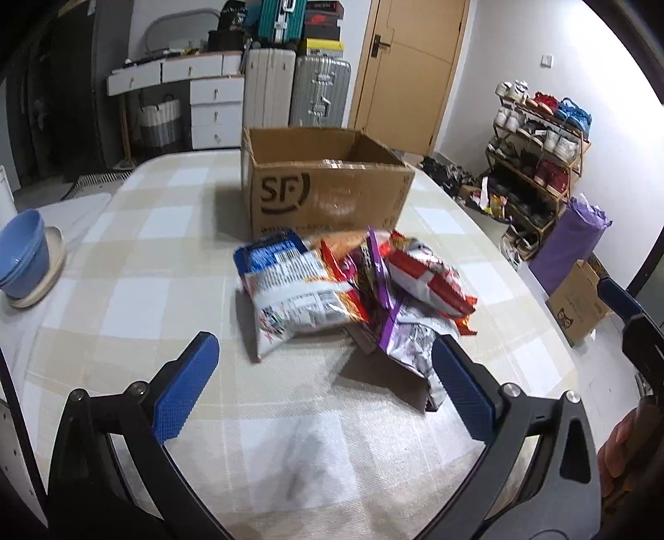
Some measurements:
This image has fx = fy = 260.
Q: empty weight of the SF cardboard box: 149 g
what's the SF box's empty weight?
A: The SF box weighs 149 g empty.
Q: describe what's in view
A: A gripper is over a checked tablecloth with a pile of snack packets and an open cardboard box, with suitcases, a door and a shoe rack behind.
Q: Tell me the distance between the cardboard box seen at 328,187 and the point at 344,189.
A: ~0.027 m
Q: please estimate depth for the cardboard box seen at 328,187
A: The camera is 0.359 m from the cardboard box seen at 328,187.
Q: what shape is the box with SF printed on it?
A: It's a rectangular box with an open top.
